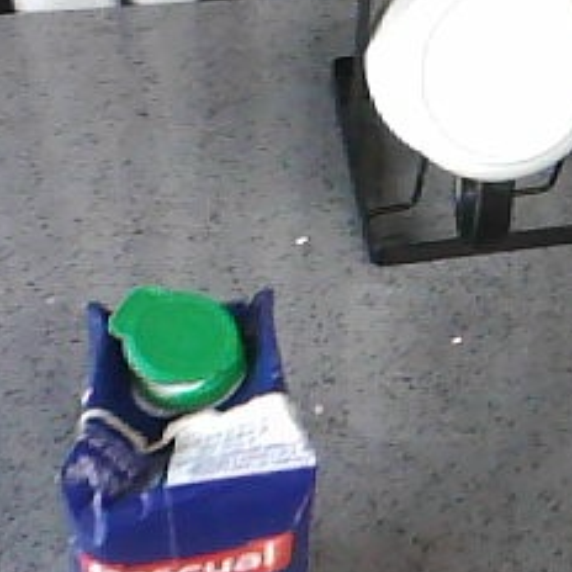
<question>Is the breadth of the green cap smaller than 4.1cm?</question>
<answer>Yes</answer>
